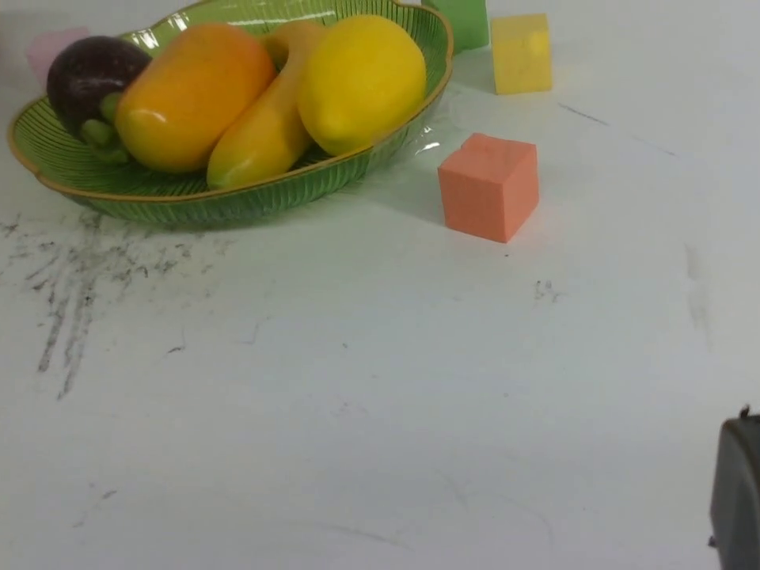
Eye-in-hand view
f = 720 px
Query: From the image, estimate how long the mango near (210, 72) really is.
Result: Approximately 95mm
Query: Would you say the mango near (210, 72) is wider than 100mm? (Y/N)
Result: N
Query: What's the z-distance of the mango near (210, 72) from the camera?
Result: Approximately 379mm
